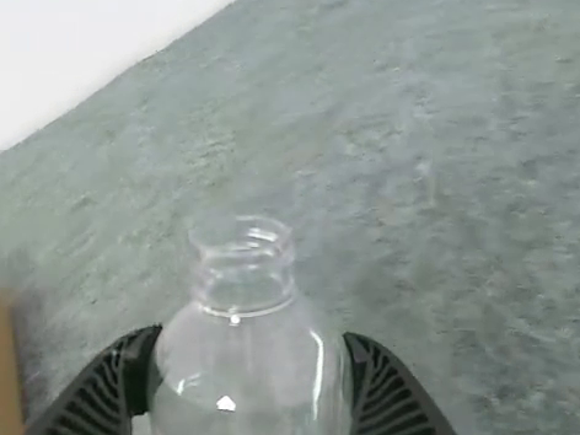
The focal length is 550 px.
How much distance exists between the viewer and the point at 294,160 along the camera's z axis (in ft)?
1.162

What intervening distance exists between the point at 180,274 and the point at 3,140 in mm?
216

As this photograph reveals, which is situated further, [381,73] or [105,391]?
[381,73]

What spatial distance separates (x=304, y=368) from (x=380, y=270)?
181mm

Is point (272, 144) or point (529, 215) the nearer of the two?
point (529, 215)

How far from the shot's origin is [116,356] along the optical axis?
4.48 inches

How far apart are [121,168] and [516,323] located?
0.280m

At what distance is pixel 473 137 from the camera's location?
32.5cm

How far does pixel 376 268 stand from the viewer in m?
0.293

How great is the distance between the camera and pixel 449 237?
29.1 cm

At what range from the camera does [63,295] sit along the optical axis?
344mm

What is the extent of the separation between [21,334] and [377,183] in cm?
23.6

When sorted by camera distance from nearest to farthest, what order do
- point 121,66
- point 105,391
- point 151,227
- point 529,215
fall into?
point 105,391, point 529,215, point 151,227, point 121,66

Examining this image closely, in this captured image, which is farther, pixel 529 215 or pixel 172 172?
pixel 172 172

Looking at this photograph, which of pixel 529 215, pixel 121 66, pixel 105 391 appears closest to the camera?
pixel 105 391

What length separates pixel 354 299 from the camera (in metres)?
0.286

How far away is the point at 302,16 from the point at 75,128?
20.0 cm

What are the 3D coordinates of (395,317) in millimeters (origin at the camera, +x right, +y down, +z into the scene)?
(52, 50, 274)

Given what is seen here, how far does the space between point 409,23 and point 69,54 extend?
0.251 metres

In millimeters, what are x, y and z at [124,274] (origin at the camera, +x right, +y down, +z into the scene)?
(-103, 36, 340)

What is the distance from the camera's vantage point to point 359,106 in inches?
14.37

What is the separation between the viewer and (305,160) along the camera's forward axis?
0.352 meters

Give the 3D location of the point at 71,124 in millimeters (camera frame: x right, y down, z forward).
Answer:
(-176, -75, 446)
